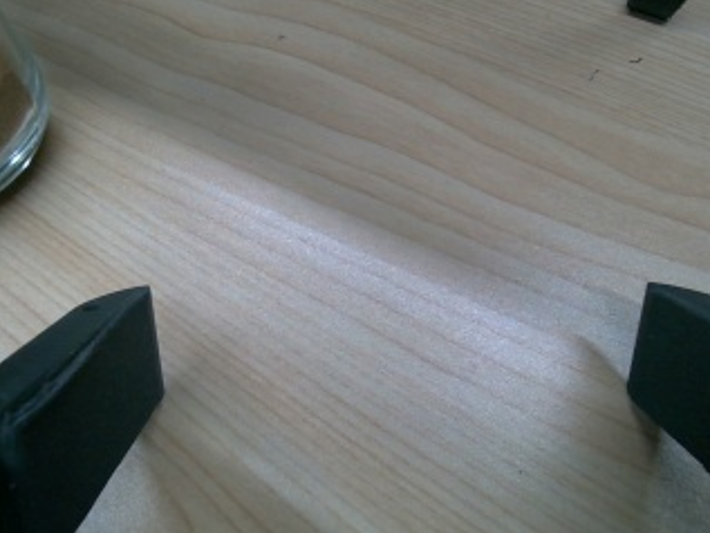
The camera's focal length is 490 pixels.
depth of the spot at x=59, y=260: 0.115m
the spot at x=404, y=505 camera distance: 0.093m
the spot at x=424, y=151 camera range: 0.132m
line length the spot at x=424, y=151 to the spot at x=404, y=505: 0.087m
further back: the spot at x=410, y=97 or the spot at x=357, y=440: the spot at x=410, y=97
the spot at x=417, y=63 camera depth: 0.148m
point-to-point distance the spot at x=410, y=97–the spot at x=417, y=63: 0.015m
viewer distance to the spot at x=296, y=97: 0.140m
